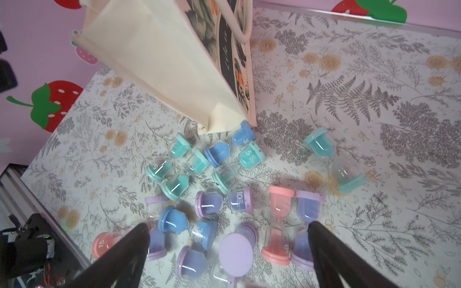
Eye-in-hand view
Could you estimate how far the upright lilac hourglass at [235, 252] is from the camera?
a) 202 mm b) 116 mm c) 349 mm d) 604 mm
a
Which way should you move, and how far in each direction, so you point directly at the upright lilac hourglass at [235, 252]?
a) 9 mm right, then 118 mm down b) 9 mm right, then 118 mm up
a
